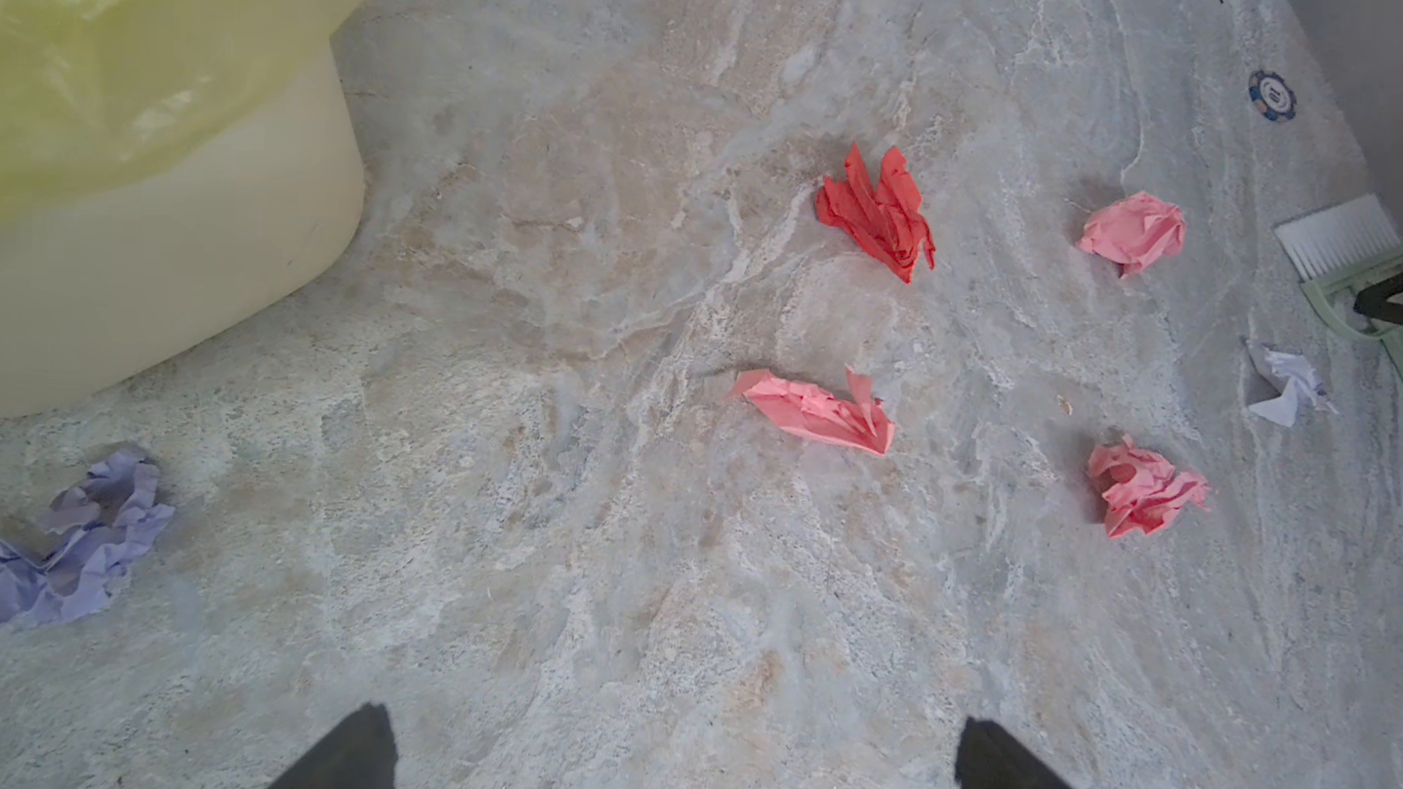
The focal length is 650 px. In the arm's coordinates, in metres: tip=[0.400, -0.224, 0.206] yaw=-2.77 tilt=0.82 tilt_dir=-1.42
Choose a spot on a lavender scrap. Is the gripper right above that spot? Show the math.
Lavender scrap: at (61, 546)
Where the gripper would land: (556, 659)
Gap right in the picture ~ -0.180 m
Gap up in the picture ~ 0.040 m
Picture right, in the arm's axes = (cos(yaw), sin(yaw)) = (cos(-2.77), sin(-2.77)) = (-0.932, -0.363)
Picture up, in the arm's axes = (-sin(yaw), cos(yaw)) = (0.363, -0.932)
Move = gap right * picture right + gap up * picture up = -0.180 * (-0.932, -0.363) + 0.040 * (0.363, -0.932) = (0.182, 0.028) m
Target = tip + move = (0.400, -0.224) + (0.182, 0.028) = (0.582, -0.196) m
Distance to move = sqrt(0.182**2 + 0.028**2) = 0.184 m
Lined up (within 0.02 m)? 0.184 >= 0.02, so no
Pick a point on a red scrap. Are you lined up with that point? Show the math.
Red scrap: at (876, 214)
Where the gripper would land: (556, 659)
Gap right in the picture ~ 0.157 m
Gap up in the picture ~ 0.204 m
Picture right, in the arm's axes = (cos(yaw), sin(yaw)) = (cos(-2.77), sin(-2.77)) = (-0.932, -0.363)
Picture up, in the arm's axes = (-sin(yaw), cos(yaw)) = (0.363, -0.932)
Move = gap right * picture right + gap up * picture up = 0.157 * (-0.932, -0.363) + 0.204 * (0.363, -0.932) = (-0.072, -0.247) m
Target = tip + move = (0.400, -0.224) + (-0.072, -0.247) = (0.328, -0.471) m
Distance to move = sqrt((-0.072)**2 + (-0.247)**2) = 0.257 m
Lined up (within 0.02 m)? 0.257 >= 0.02, so no
